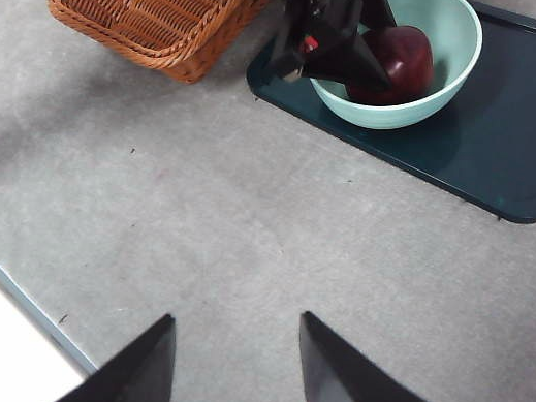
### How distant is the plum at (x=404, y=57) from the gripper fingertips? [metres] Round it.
0.26 m

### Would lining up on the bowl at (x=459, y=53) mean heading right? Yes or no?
yes

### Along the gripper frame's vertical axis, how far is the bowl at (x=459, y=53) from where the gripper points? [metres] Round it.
up: 0.06 m

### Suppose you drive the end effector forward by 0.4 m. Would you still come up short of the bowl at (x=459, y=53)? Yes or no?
no

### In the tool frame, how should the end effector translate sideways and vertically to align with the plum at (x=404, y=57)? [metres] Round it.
right: 0.11 m, up: 0.06 m

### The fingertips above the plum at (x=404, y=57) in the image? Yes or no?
no

